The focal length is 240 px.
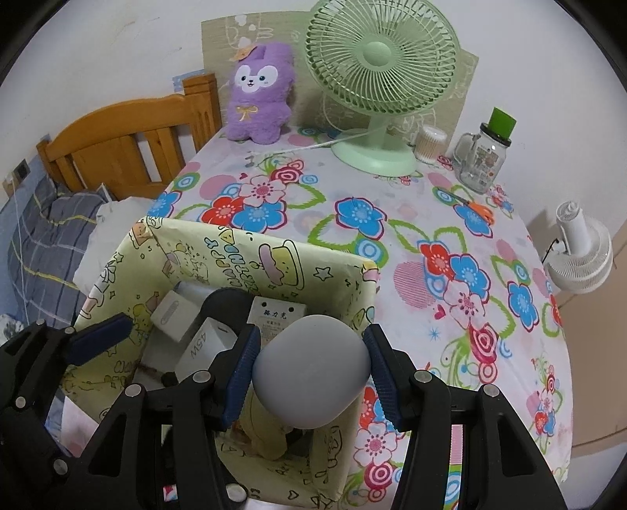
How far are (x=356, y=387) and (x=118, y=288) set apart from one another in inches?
7.26

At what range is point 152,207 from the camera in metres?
0.313

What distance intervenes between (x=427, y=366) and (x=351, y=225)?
0.636 feet

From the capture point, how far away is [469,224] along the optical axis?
33.7 cm

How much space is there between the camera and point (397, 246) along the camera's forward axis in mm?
294

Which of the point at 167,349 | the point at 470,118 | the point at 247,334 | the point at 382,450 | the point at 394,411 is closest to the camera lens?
the point at 394,411

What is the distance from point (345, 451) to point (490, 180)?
0.517m

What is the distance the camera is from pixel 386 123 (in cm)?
36.2

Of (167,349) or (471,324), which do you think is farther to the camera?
(471,324)

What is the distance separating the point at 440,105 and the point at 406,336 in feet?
1.643

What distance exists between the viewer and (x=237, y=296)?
0.648ft

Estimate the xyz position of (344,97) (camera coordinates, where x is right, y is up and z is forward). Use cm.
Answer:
(4.7, 24.6, 28.2)

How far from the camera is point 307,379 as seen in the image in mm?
95

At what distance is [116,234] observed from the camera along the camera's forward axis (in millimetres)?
359

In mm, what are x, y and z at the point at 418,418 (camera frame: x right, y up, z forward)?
(34, -48, 61)

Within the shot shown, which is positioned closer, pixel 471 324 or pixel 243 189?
pixel 471 324

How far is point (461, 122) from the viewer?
16.04 inches

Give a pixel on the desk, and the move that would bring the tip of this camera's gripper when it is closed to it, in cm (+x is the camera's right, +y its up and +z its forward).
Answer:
[431,243], offset (16.4, 7.1, 17.5)

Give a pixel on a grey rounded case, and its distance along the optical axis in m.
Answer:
[311, 372], 0.097 m
